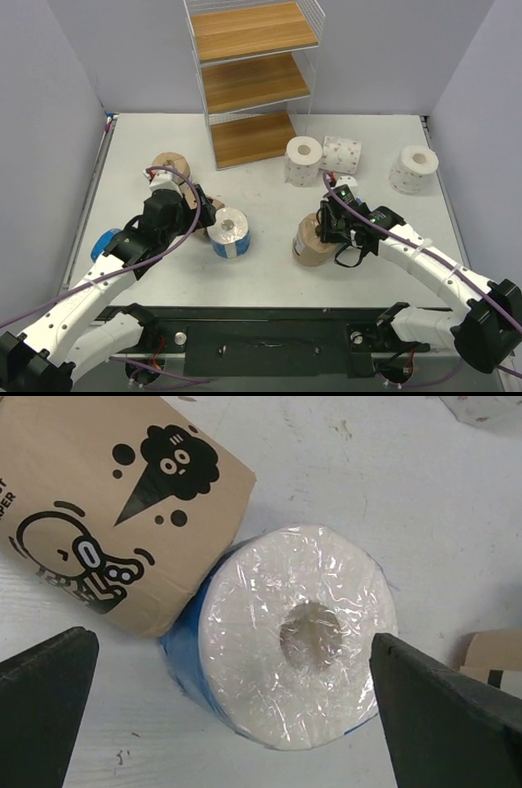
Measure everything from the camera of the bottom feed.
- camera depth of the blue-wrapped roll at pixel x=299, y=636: 0.228 metres
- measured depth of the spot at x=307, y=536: 0.231 metres
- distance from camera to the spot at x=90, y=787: 0.282 metres
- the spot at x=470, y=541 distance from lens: 0.416 metres
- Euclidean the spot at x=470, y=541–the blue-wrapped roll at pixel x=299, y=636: 0.258 metres
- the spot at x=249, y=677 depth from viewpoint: 0.217 metres
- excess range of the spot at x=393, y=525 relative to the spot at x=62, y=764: 0.260 metres
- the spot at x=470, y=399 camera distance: 0.393 metres
